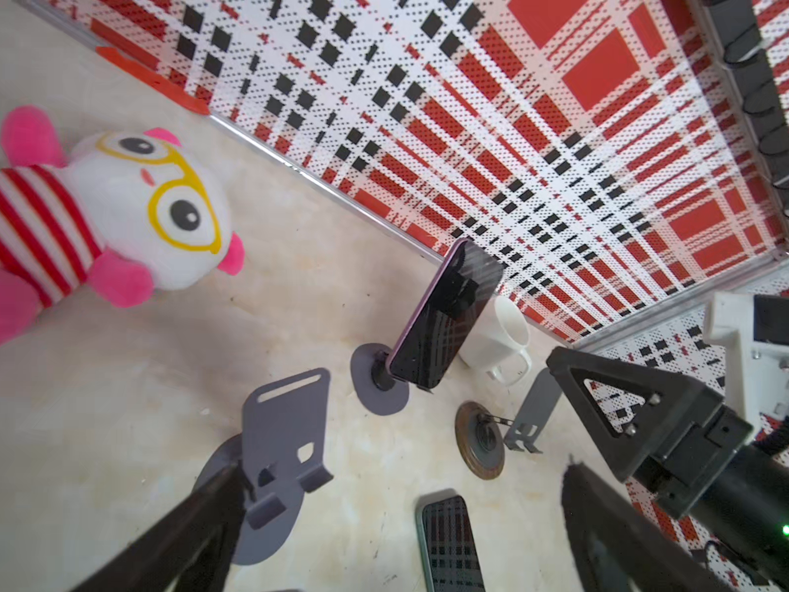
**Using column numbers that increase to the right, is the column of the plush toy the bigger number compared with the white mug?
A. no
B. yes**
A. no

**If the wrist camera were rolled a half turn about its viewing axis before the shot, which side of the white mug would the plush toy appear on, right or left?
A. right
B. left**
A. right

**If the photo is cropped starting at the lower edge, would the white mug be removed before the plush toy?
A. no
B. yes**
B. yes

**When rendering a z-buffer whose values increase with distance from the camera, which has the larger value, the white mug or the plush toy?
A. the plush toy
B. the white mug**
B. the white mug

**Would the white mug need a longer hook than the plush toy to pull it in to the camera?
A. no
B. yes**
B. yes

